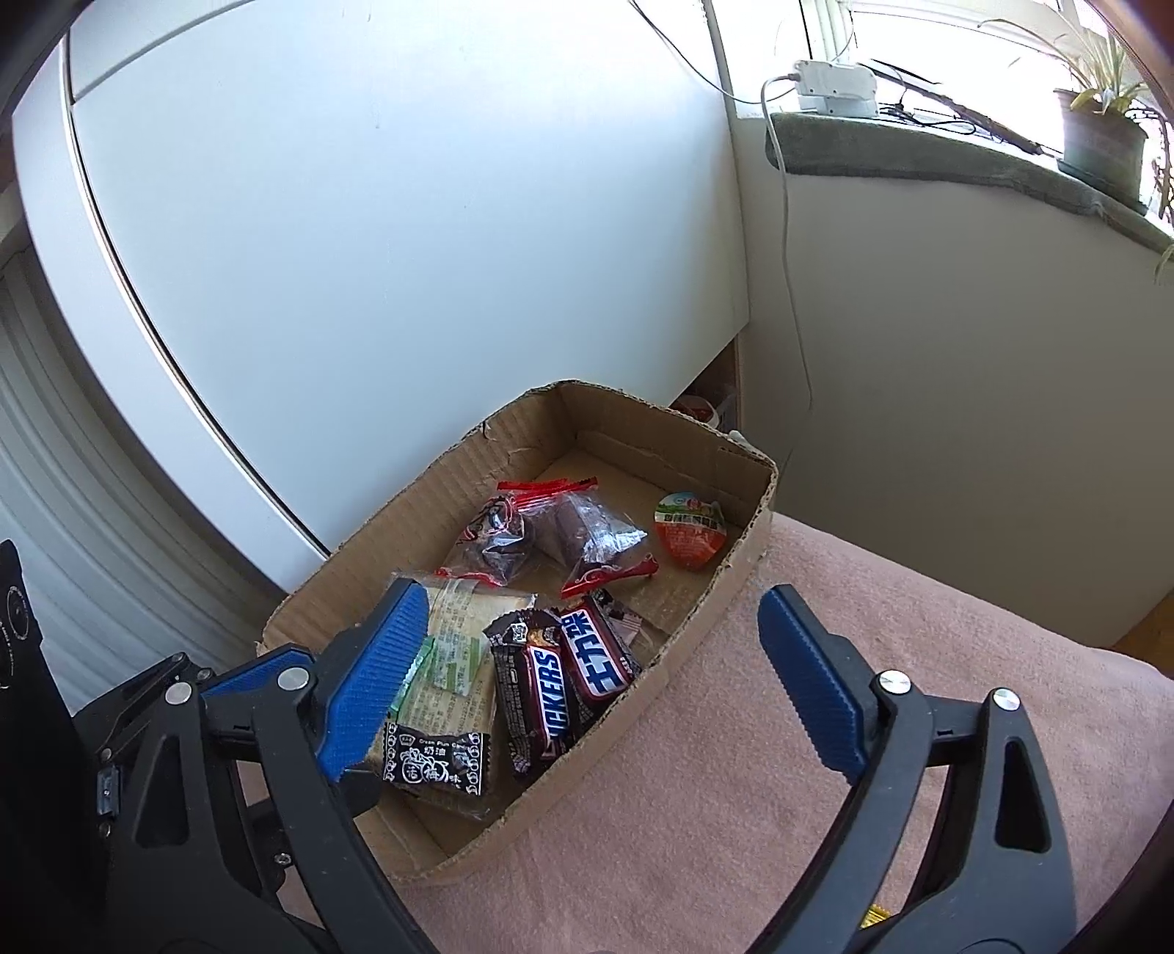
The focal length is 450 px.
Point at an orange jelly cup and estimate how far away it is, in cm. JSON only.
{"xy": [690, 530], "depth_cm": 23.1}
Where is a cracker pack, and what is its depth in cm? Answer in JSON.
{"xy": [459, 646], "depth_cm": 19.0}
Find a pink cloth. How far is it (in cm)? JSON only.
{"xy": [734, 746], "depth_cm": 16.7}
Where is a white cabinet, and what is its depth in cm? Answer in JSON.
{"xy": [367, 221], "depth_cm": 21.7}
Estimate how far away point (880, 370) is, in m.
0.514
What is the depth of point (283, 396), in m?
0.218
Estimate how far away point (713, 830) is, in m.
0.141
